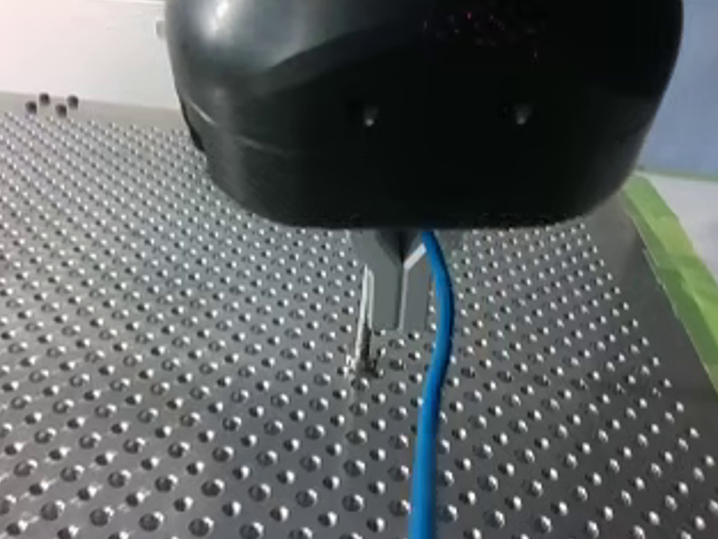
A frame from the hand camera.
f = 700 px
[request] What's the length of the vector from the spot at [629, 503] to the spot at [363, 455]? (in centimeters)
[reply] About 12.0 cm, straight-line.
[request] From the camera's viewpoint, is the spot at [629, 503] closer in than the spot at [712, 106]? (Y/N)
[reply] Y
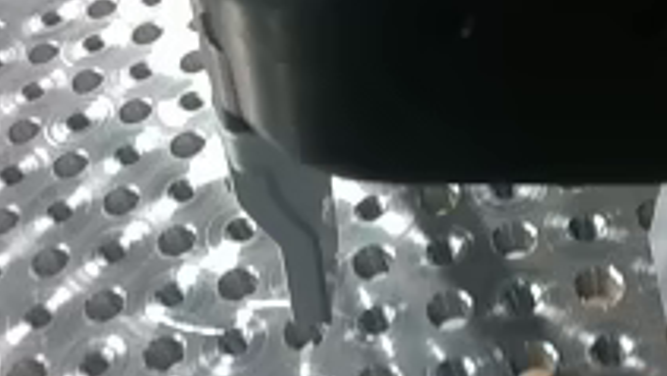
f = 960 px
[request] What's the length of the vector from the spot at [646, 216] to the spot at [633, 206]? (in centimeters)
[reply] About 0.3 cm, straight-line.
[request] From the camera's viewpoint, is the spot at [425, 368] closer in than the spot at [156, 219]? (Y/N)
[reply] Y
